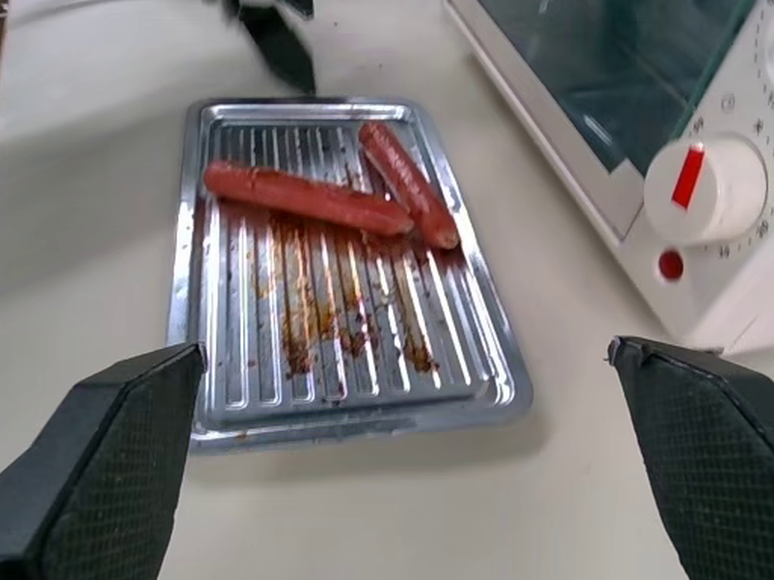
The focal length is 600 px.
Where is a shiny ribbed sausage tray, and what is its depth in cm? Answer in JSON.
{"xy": [339, 334], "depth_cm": 24.9}
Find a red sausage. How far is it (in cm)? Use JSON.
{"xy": [386, 153], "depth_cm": 31.9}
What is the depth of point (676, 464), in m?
0.083
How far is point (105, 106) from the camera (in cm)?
35.2
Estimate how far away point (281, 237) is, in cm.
28.2
